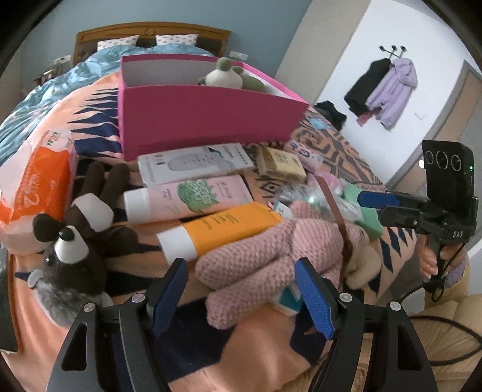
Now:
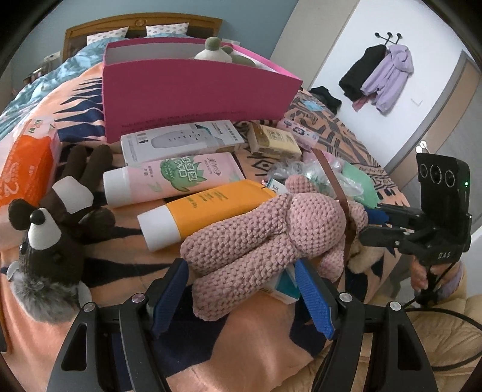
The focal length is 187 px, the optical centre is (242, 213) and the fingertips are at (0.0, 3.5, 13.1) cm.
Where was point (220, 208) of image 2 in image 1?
[232, 231]
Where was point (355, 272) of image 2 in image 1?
[352, 288]
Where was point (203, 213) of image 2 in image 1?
[217, 235]
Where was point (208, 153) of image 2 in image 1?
[219, 176]
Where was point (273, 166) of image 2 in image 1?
[279, 188]
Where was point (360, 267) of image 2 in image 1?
[357, 284]
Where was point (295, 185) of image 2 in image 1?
[298, 210]
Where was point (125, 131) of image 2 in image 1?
[141, 151]
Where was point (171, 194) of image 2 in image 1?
[187, 215]
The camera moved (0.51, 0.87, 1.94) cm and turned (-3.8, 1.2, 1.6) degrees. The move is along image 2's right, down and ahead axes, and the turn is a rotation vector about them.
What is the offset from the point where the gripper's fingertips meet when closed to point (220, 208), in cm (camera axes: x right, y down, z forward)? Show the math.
In image 1: (232, 231)
Lens distortion: small
Corrected for the turn = (232, 231) rotated by (3.8, -1.2, -1.6) degrees = (228, 219)
Parallax in y = 219 - 208 = 11 px
Pixels from centre = 219 - 213 = 6 px
Depth = (focal length * move down - pixels from centre * move ahead) / parallax = (187 * 0.87 - 6 * 1.94) / 11 = (162.69 - 11.64) / 11 = 151.05 / 11 = 13.7 cm
Right of the camera = (x - centre x) * depth / focal length = (220 - 242) * 13.7 / 187 = -1.6 cm
Down from the camera = (y - centre y) * depth / focal length = (208 - 213) * 13.7 / 187 = -0.4 cm
Offset = (right, down, depth) - fingertips = (-1.6, -0.4, 13.7) - (0.0, 3.5, 13.1) = (-1.6, -3.9, 0.6) cm
Is that point where the fingertips would close? no
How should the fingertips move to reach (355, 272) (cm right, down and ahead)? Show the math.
In image 1: (352, 288)
Lens distortion: too large to triangulate
Estimated depth ~ 18.7 cm
Right of the camera ~ 13.7 cm
Down from the camera ~ 7.2 cm
Offset = (right, down, depth) - fingertips = (13.7, 7.2, 18.7) - (0.0, 3.5, 13.1) = (13.7, 3.7, 5.6) cm
Is that point where the fingertips would close? no
